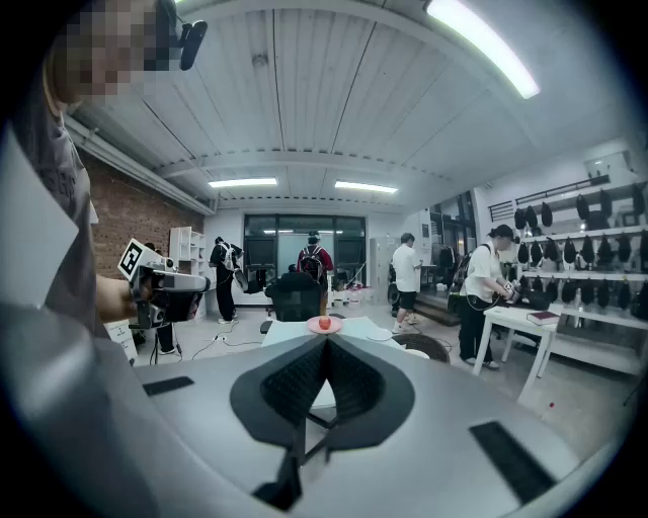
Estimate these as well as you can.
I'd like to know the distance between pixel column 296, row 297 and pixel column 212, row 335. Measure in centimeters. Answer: The distance is about 190.5 centimeters.
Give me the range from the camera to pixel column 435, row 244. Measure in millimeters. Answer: 4547 millimeters from the camera.
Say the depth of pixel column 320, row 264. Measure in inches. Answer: It's 82.2 inches away.
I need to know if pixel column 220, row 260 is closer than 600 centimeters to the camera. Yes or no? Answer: Yes
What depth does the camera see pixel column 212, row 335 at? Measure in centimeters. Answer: I'd estimate 202.9 centimeters.
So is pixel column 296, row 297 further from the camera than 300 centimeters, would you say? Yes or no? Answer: No
